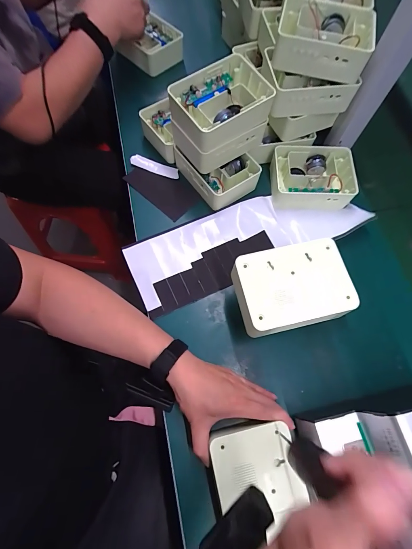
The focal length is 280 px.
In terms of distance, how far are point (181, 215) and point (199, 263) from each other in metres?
0.097

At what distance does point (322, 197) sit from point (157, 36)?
529 mm

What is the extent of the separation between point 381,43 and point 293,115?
0.139m

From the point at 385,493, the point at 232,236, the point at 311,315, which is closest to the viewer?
the point at 385,493

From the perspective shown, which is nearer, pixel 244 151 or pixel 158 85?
pixel 244 151

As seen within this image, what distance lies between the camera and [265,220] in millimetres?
505

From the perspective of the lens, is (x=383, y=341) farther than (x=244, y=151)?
No

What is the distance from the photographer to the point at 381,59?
1.380 feet

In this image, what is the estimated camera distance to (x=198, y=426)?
1.135ft

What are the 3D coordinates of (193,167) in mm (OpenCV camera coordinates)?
(-22, -187, 503)

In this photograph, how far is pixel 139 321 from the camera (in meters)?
0.384

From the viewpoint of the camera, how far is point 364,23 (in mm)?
441

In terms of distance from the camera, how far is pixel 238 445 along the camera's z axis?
0.342 m

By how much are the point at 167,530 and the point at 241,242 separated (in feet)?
1.747

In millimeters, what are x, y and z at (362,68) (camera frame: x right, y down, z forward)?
(237, -310, 434)

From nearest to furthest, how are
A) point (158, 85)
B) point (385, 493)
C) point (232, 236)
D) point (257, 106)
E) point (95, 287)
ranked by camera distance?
point (385, 493)
point (95, 287)
point (257, 106)
point (232, 236)
point (158, 85)

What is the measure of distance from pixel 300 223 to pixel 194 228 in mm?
195

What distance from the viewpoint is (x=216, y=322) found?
0.451 metres

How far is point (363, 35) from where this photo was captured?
0.437 m

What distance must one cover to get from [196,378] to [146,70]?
0.677 m

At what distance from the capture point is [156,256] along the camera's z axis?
0.482 metres

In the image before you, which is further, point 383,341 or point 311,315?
point 383,341

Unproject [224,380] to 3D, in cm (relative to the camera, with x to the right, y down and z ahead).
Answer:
(2.5, 13.9, 36.7)
